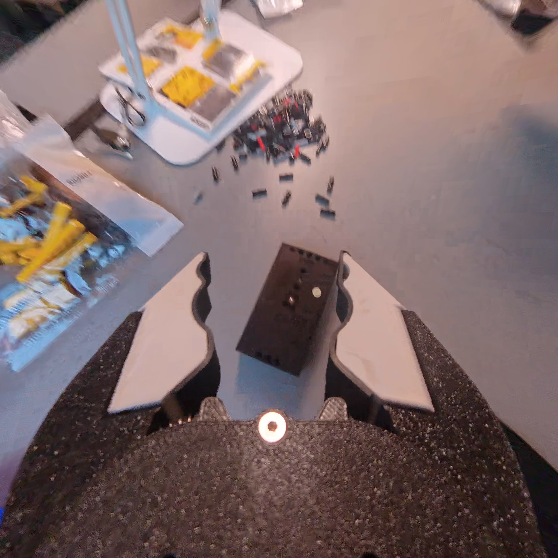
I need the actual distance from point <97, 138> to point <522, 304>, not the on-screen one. 19.2 in.
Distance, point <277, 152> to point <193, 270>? 8.3 in.
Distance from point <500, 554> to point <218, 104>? 14.4 in.
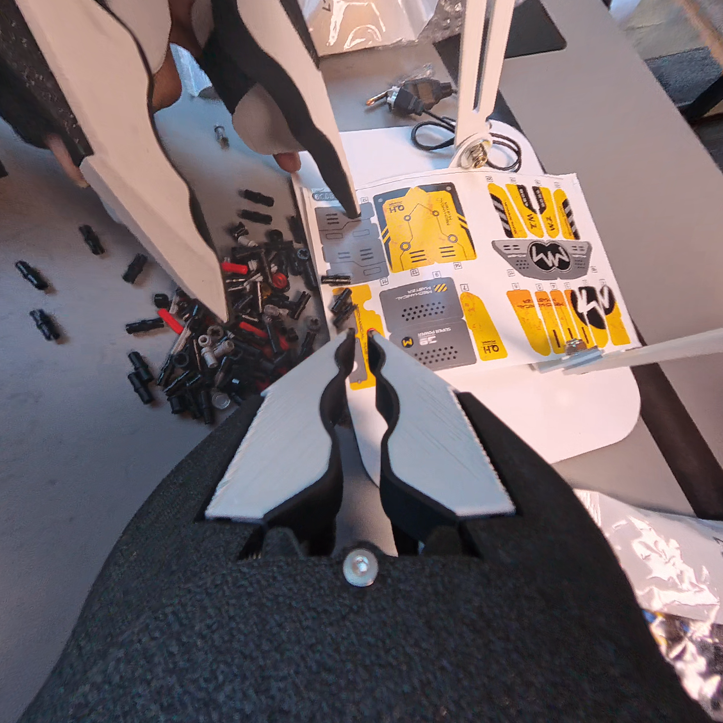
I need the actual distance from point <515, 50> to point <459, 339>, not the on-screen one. 10.1 in.
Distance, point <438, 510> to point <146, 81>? 5.8 in.
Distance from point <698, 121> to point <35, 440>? 88.0 in.
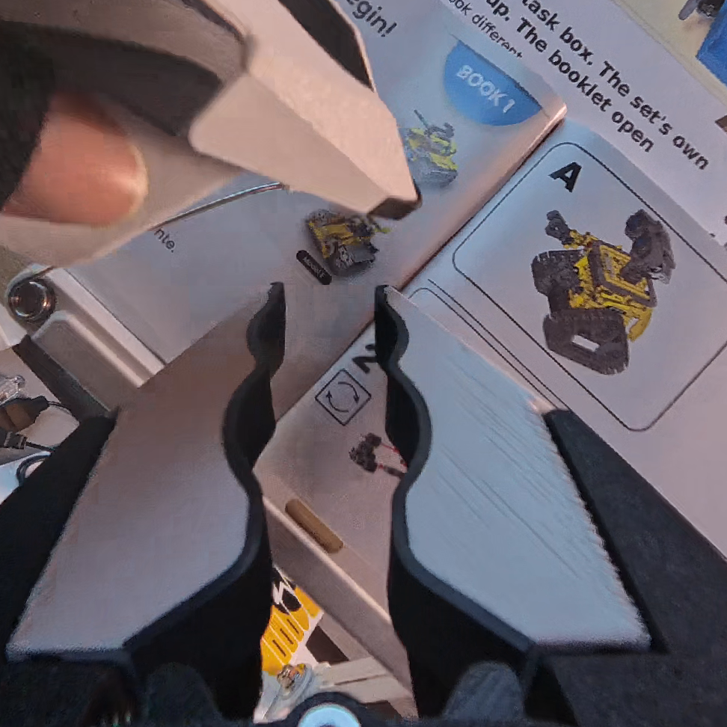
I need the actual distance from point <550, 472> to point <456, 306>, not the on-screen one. 3.3 in.
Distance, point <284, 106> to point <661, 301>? 5.0 in.
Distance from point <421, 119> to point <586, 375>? 3.3 in.
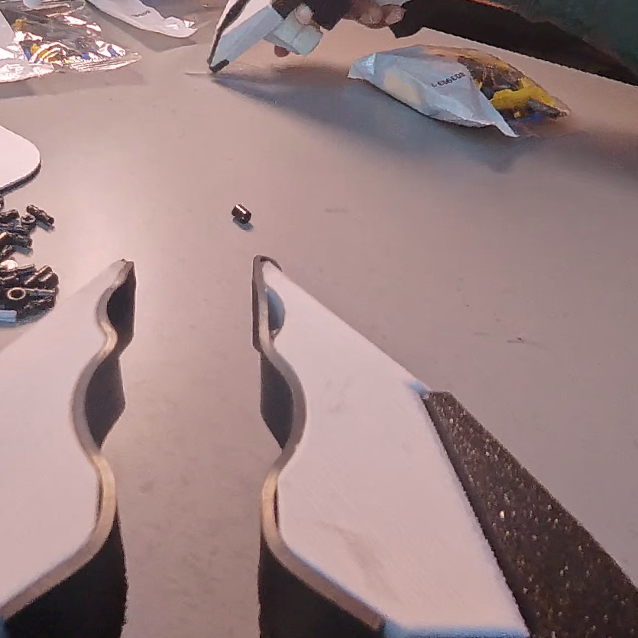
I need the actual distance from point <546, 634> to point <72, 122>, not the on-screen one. 15.0 in.
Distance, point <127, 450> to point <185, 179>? 7.4 in.
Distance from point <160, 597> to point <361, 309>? 6.4 in.
